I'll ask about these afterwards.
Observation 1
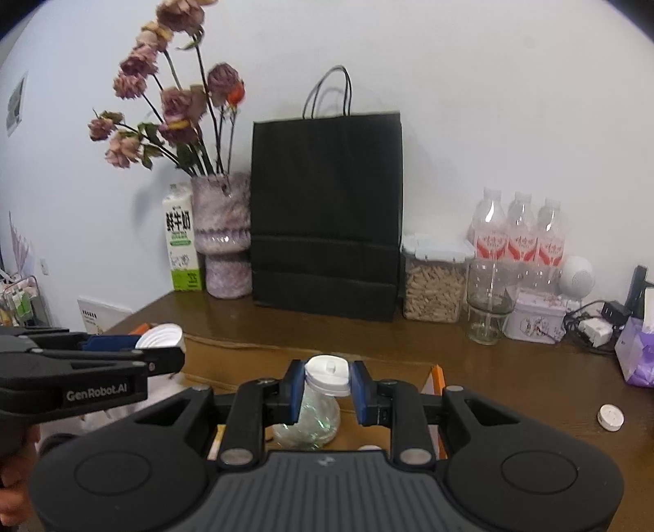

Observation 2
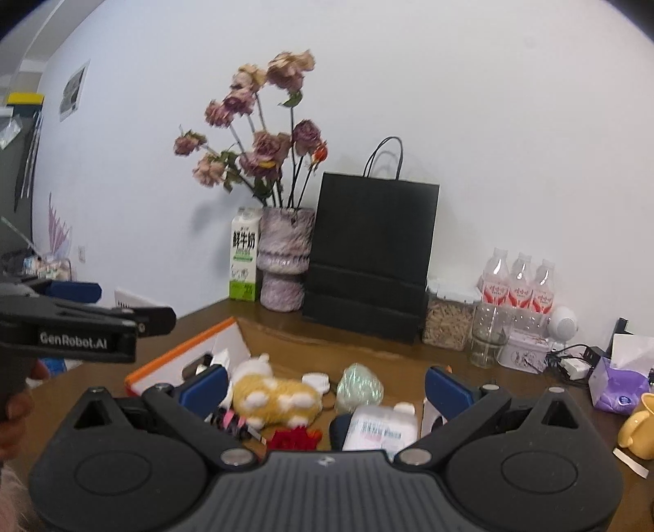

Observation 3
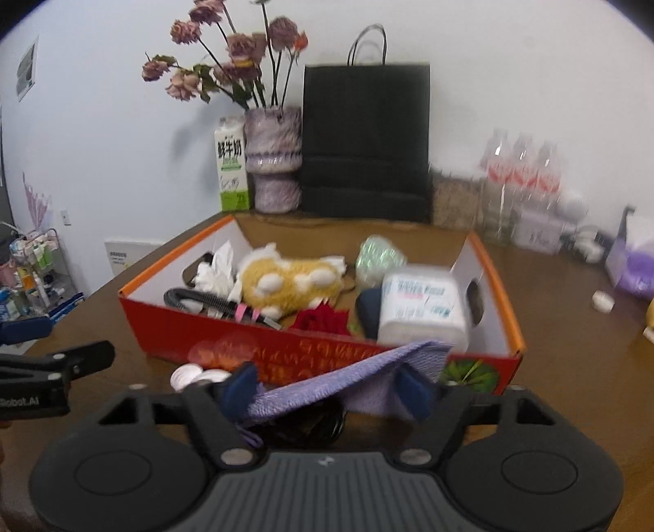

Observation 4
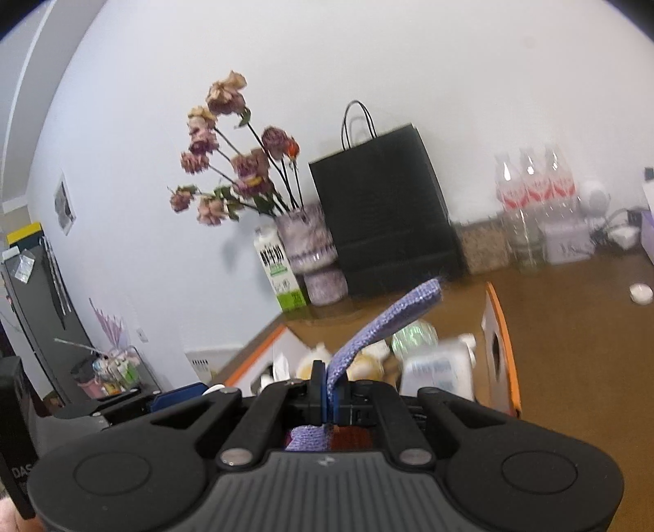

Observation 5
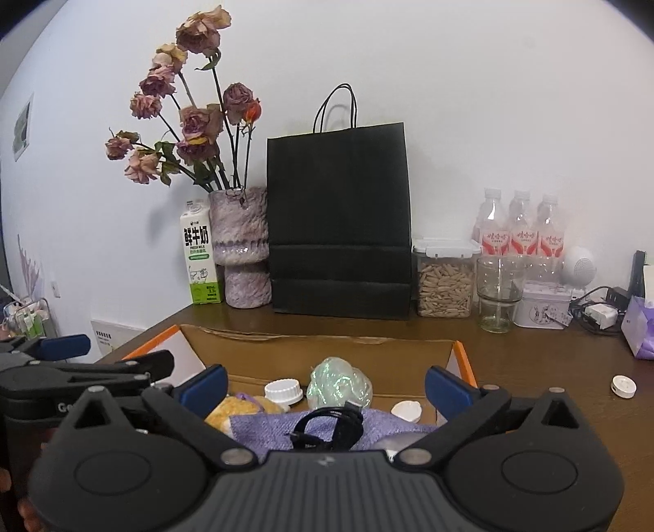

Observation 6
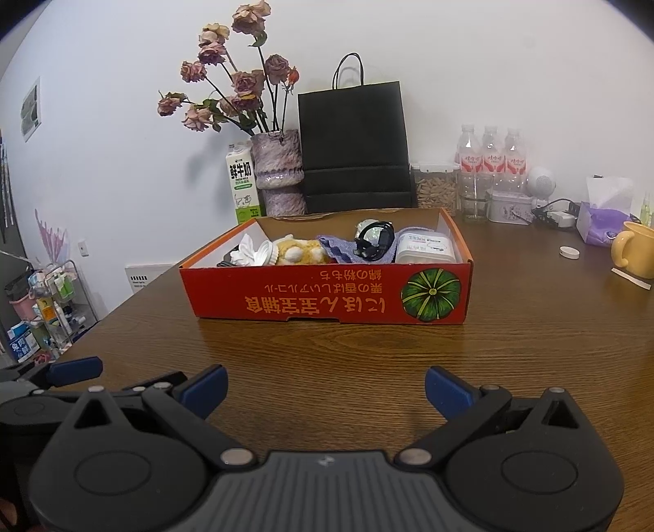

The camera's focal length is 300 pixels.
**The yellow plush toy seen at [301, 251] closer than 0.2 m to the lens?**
nope

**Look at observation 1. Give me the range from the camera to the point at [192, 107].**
The camera sees the point at [192, 107] at a depth of 0.371 m.

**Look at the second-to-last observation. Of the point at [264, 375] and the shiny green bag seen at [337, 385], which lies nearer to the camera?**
Comparing how far the point at [264, 375] and the shiny green bag seen at [337, 385] are from the camera, the nearer is the shiny green bag seen at [337, 385].

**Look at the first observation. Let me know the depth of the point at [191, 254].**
Looking through the camera, the point at [191, 254] is about 0.589 m away.

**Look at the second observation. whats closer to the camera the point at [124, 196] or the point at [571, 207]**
Comparing the point at [124, 196] with the point at [571, 207], the nearer to the camera is the point at [571, 207].

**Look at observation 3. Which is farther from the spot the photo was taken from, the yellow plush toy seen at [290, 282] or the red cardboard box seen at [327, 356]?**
Given the yellow plush toy seen at [290, 282] and the red cardboard box seen at [327, 356], the farther one from the lens is the yellow plush toy.

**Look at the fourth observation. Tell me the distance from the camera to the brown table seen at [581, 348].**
Along the camera's viewing axis, the brown table seen at [581, 348] is 0.261 m out.

